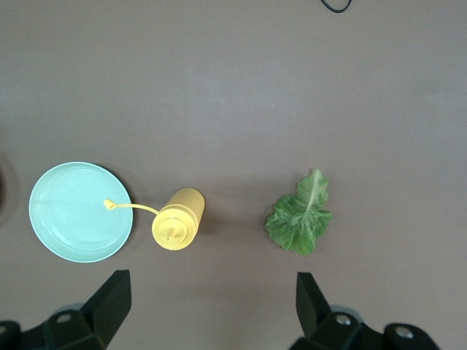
If you want to line up with the yellow bottle at pixel x=176, y=224, is it a left or a right move? Answer: left
how far is the lettuce leaf at pixel x=297, y=222 away from the gripper tips
Measure in millimetres. Just the number. Answer: 402
Please report the distance between the lens and the yellow bottle at pixel x=176, y=224. Measure in millimetres. Just the number. Answer: 391
